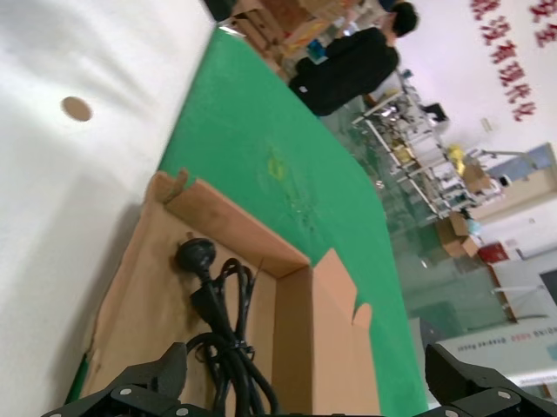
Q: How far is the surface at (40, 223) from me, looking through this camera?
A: Around 25.0 centimeters
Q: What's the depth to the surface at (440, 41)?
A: Around 433.6 centimeters
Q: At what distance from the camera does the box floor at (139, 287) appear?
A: Around 28.0 centimeters
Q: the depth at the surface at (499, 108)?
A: Around 474.1 centimeters
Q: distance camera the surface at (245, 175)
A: Around 47.9 centimeters
